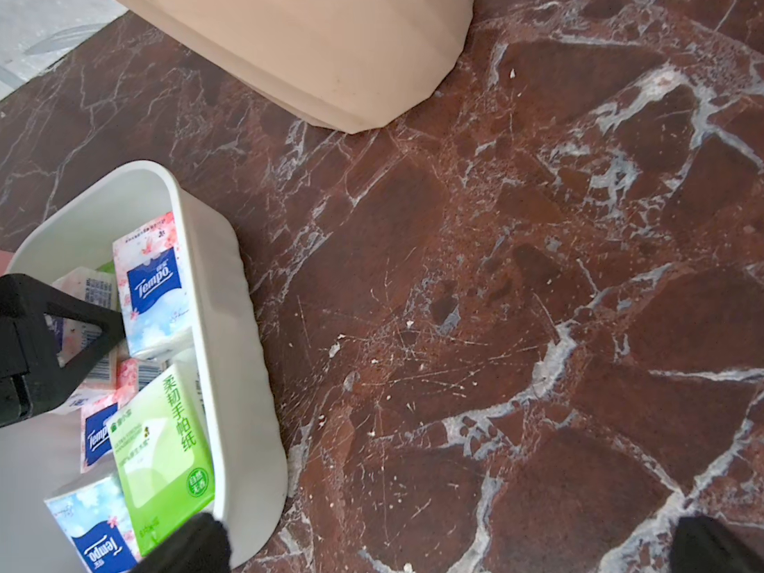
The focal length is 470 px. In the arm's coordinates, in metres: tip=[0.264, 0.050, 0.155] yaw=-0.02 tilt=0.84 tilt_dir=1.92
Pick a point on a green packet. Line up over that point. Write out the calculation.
Green packet: pixel (160, 446)
Going straight down, the gripper lands at: (563, 468)
Gap right in the picture ≈ -0.194 m
Gap up in the picture ≈ 0.007 m
Picture right, in the arm's axes = (cos(yaw), sin(yaw)) = (cos(-0.02), sin(-0.02)) = (1.000, -0.020)
Picture up, in the arm's axes = (-sin(yaw), cos(yaw)) = (0.020, 1.000)
Move = gap right × picture right + gap up × picture up = -0.194 × (1.000, -0.020) + 0.007 × (0.020, 1.000) = (-0.194, 0.011) m
Goal = tip + move = (0.264, 0.050) + (-0.194, 0.011) = (0.070, 0.061) m
Length of the move = √((-0.194)² + 0.011²) = 0.194 m
Lined up already (within 0.02 m)? 0.194 ≥ 0.02, so no
